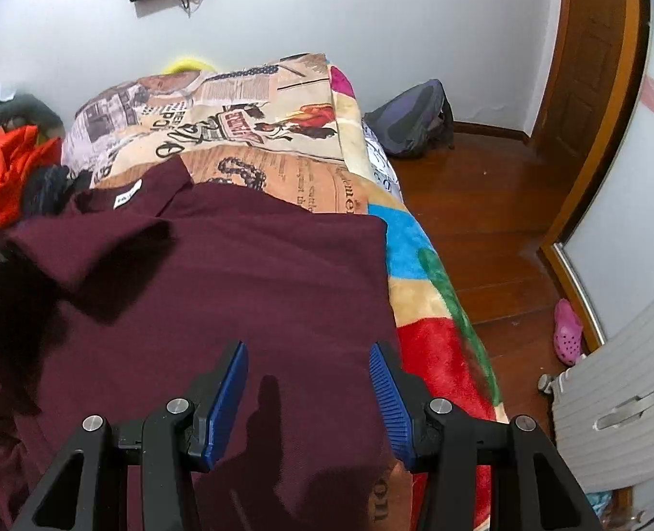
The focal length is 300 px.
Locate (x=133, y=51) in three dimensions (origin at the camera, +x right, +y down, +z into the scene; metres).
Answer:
(-0.913, -1.076, 0.937)

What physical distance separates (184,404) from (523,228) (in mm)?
1364

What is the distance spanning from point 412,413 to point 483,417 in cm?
14.0

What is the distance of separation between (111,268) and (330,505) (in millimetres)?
189

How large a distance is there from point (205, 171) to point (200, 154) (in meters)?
0.049

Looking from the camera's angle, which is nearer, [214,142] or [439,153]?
[214,142]

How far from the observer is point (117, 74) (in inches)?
39.41

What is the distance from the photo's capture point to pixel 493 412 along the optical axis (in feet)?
0.575

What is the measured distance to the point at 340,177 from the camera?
334 millimetres

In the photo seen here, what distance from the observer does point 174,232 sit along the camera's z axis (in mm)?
190

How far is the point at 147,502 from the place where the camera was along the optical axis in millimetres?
36

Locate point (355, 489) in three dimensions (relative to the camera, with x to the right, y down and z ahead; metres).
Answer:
(0.016, 0.105, 0.111)

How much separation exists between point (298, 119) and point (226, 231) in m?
0.441

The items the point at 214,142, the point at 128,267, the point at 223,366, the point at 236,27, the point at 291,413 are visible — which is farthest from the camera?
the point at 236,27

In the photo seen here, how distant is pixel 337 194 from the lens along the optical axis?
30.2cm

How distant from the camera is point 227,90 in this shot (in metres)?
0.595

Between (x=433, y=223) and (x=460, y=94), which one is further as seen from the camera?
(x=460, y=94)

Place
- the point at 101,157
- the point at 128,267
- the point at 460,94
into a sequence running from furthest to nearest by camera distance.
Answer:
the point at 460,94 > the point at 101,157 > the point at 128,267

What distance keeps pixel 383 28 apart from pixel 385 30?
16 millimetres

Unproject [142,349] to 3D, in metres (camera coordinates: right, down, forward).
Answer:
(-0.104, 0.047, 0.140)

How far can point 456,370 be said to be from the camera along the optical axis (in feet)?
0.595

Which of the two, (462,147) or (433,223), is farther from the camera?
(462,147)

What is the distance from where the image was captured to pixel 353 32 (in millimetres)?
1105
